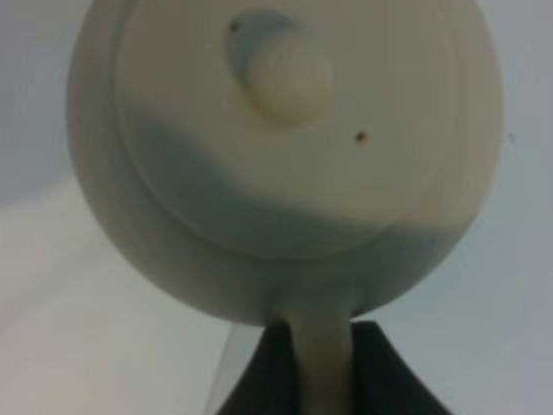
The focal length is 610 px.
distance from the surface at (274, 371) to the surface at (463, 352) = 0.310m.
lens-to-surface at (463, 352) distance = 0.377m.
the surface at (171, 142) depth = 0.169m.
farthest of the surface at (94, 243) and the surface at (274, 371) = The surface at (94, 243).
the surface at (239, 332) → the surface at (443, 343) length = 0.146m.
